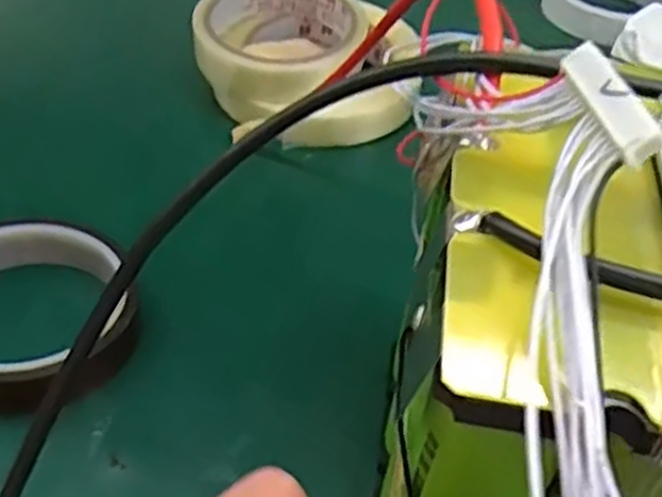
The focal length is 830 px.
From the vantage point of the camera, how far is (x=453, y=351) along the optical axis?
0.540ft

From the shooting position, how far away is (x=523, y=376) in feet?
0.54

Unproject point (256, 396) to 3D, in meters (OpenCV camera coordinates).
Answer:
(-0.030, 0.059, 0.324)

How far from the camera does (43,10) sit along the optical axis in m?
0.58

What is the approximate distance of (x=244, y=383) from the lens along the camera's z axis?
327 mm

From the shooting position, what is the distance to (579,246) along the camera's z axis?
167 mm

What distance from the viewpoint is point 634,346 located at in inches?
6.60

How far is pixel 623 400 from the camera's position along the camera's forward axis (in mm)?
160

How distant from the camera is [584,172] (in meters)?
0.17

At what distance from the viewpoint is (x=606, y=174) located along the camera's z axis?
0.17 m
